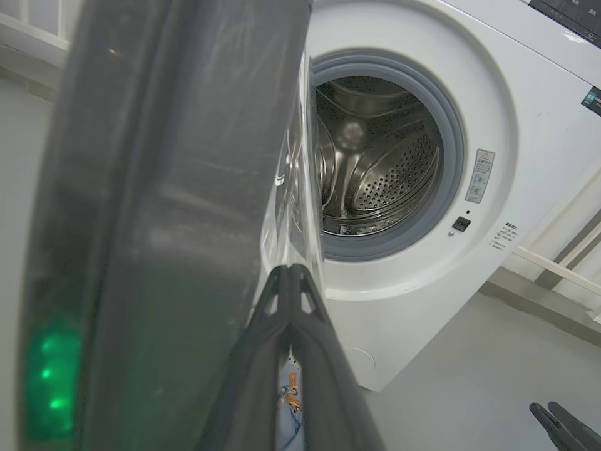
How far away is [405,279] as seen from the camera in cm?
55.4

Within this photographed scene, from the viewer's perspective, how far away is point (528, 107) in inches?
15.30

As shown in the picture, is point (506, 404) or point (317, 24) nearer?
point (317, 24)

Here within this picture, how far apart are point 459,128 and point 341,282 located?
0.323m

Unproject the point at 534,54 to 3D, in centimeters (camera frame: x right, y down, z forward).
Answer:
(28.9, -21.1, 36.7)

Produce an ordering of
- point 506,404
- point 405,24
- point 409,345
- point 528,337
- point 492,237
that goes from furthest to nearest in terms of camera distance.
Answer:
1. point 528,337
2. point 506,404
3. point 409,345
4. point 492,237
5. point 405,24

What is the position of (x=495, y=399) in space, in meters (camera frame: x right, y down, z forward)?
(0.541, 0.484, 0.855)

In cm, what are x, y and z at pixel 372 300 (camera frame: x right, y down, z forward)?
(13.1, 13.7, 56.9)

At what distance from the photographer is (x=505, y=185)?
0.446m

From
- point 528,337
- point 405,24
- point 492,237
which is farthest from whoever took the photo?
point 528,337

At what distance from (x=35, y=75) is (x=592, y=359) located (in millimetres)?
2516

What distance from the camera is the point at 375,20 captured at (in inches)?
14.78

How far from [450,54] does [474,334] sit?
1.002 metres

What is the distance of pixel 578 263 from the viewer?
1.373 m

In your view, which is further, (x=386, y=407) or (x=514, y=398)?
(x=514, y=398)

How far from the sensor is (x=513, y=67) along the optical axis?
0.375m

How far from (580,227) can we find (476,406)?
3.311 feet

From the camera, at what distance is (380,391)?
701 millimetres

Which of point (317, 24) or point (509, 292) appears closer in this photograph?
point (317, 24)

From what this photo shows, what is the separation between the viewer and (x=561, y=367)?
112.3 cm

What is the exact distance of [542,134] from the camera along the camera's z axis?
401 mm

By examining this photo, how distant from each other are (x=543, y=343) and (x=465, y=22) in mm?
1346

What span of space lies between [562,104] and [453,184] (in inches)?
6.42
